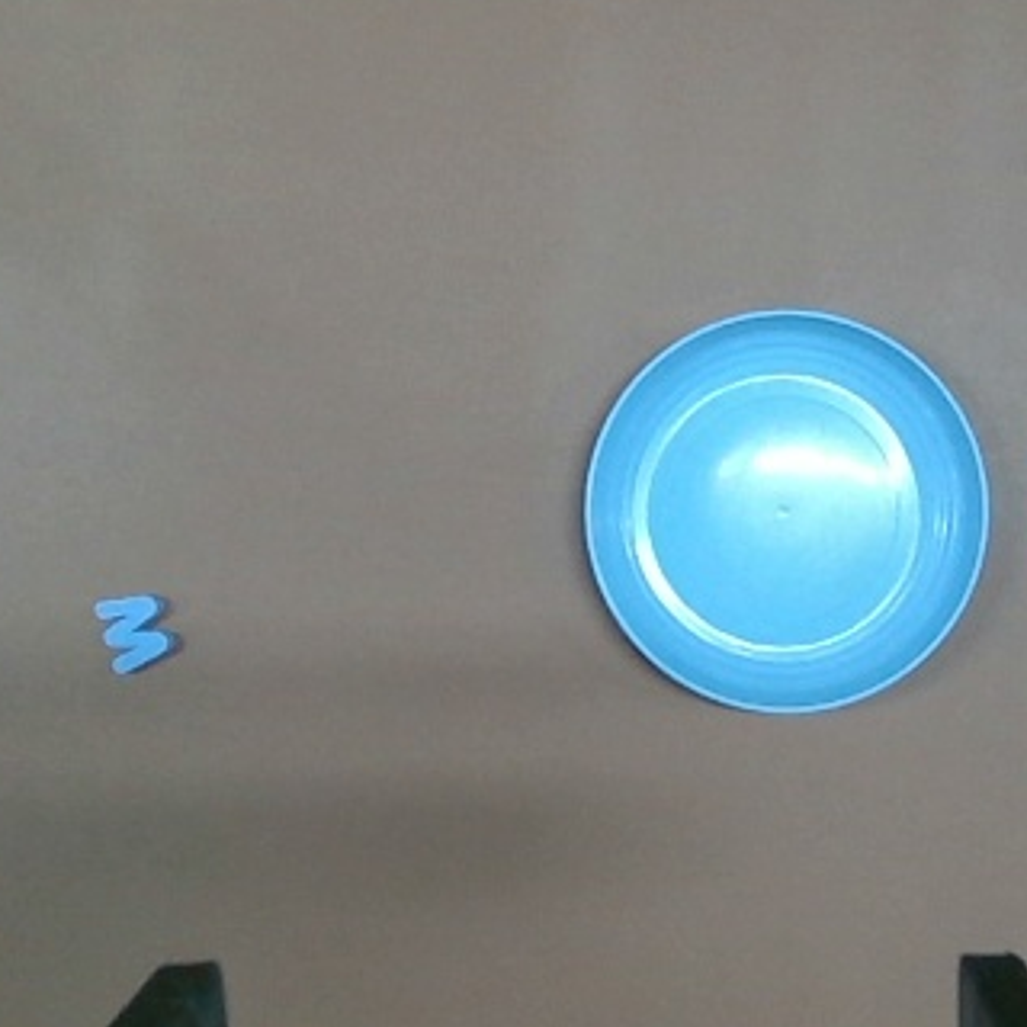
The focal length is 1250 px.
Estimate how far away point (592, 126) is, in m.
0.635
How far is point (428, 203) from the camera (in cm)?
63.6
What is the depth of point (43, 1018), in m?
0.637
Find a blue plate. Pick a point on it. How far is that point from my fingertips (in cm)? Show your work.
Where the fingertips would meet: pixel (595, 973), depth ≈ 16.4 cm
Blue plate: pixel (787, 508), depth ≈ 62.9 cm
Forward = object depth - fingertip depth = 62.9 - 16.4 = 46.5 cm
Right of the fingertips ≈ 6.7 cm
Down from the fingertips ≈ -6.6 cm
Straight-line distance = √(forward² + right² + down²) = √(46.5² + 6.7² + (-6.6)²) = 47.4 cm
